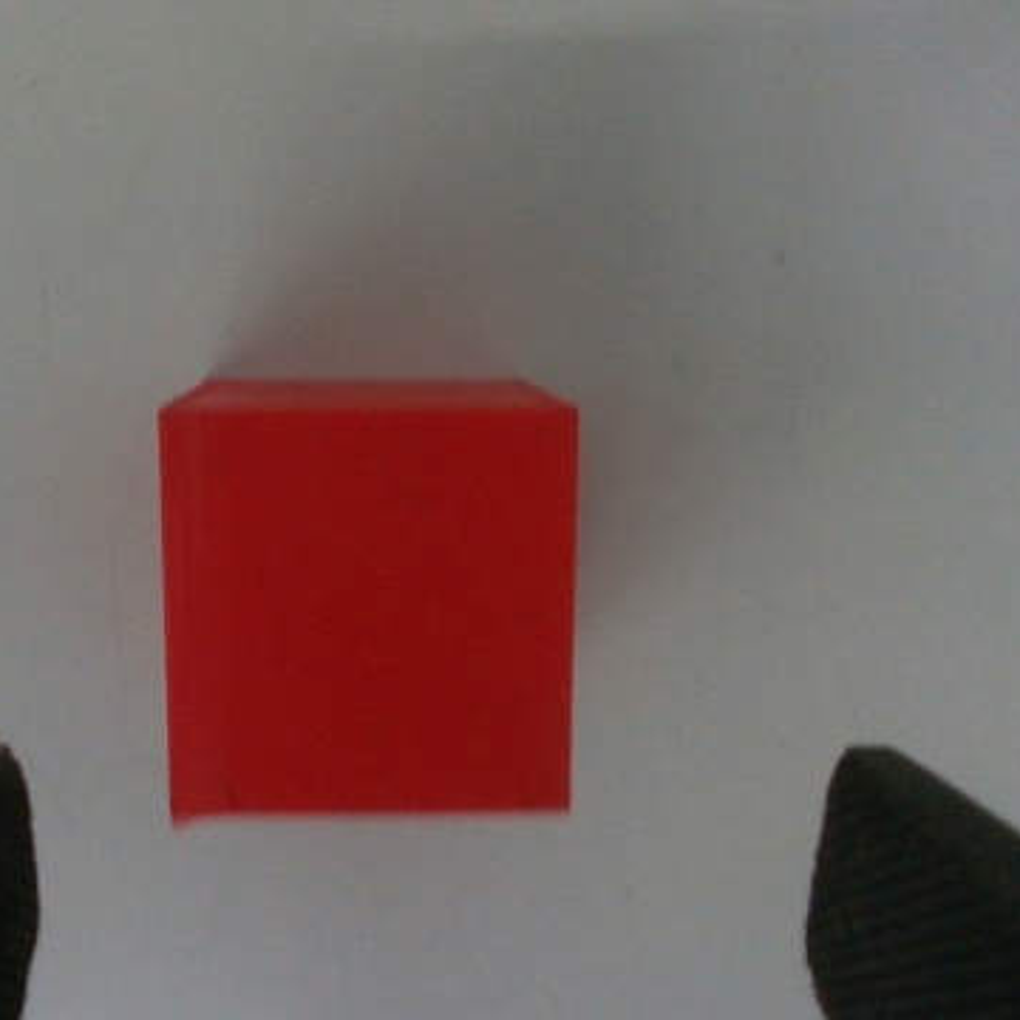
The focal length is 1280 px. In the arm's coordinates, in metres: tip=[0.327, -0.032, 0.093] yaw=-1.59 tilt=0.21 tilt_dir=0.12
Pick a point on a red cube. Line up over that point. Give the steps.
Red cube: pixel (369, 602)
Spot straight below the gripper: (420, 729)
Offset right in the image ≈ -0.005 m
Offset up in the image ≈ 0.016 m
Image right, in the arm's axes = (cos(yaw), sin(yaw)) = (cos(-1.59), sin(-1.59)) = (-0.019, -1.000)
Image up, in the arm's axes = (-sin(yaw), cos(yaw)) = (1.000, -0.019)
Move = offset right · image right + offset up · image up = -0.005 · (-0.019, -1.000) + 0.016 · (1.000, -0.019) = (0.016, 0.005) m
Target = tip + move = (0.327, -0.032) + (0.016, 0.005) = (0.343, -0.027) m
Distance to move = √(0.016² + 0.005²) = 0.017 m
Lined up to begin with (within 0.02 m)? 0.017 < 0.02, so yes
